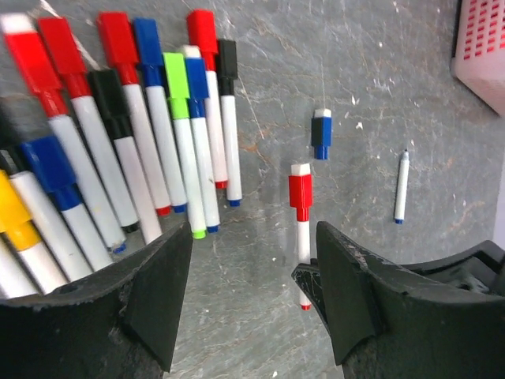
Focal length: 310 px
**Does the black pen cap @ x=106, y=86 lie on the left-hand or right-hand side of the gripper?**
left

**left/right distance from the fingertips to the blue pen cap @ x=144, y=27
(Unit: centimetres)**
5.4cm to the left

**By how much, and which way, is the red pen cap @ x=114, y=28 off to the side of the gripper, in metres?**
0.065m to the left

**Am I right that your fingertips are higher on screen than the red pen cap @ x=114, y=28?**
no

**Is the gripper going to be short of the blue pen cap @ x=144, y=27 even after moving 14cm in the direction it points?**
no

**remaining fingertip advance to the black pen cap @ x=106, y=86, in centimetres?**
5.2cm

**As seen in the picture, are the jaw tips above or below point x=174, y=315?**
above

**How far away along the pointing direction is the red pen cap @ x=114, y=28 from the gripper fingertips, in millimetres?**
73mm

